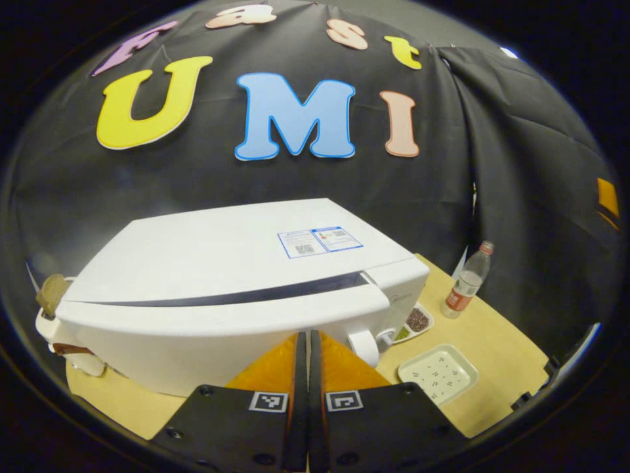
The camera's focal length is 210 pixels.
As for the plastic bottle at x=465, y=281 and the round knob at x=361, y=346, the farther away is the plastic bottle.
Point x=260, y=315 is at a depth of 5.1 in.
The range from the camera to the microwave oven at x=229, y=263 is 7.4 in.
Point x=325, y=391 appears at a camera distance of 2.7 in.
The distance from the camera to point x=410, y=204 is 29.5 in.
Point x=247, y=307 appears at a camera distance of 5.3 in.
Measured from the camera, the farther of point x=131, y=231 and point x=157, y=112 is point x=157, y=112.
